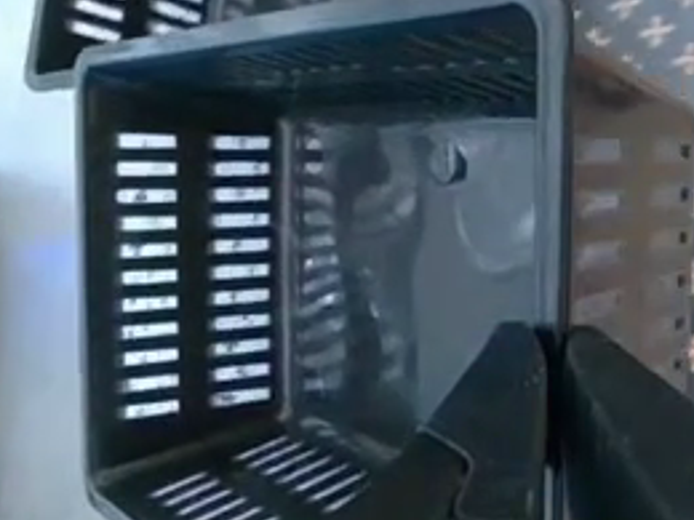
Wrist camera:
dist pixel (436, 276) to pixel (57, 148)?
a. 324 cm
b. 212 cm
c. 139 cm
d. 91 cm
b.

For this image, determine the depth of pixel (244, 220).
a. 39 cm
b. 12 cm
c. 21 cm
c.

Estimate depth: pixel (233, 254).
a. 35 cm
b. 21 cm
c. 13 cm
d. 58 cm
b.

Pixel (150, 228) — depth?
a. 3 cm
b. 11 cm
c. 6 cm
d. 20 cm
d.

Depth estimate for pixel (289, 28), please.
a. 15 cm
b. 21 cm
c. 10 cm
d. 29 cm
a.

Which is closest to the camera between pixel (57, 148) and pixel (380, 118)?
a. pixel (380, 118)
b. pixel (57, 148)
a.

